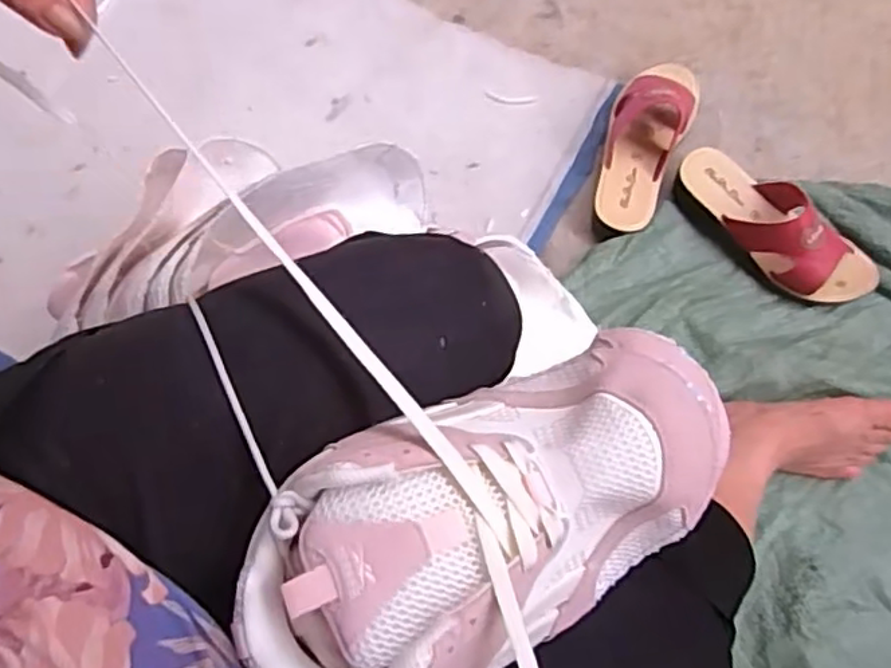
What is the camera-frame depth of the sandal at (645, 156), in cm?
83.4
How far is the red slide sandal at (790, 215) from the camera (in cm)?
79.4
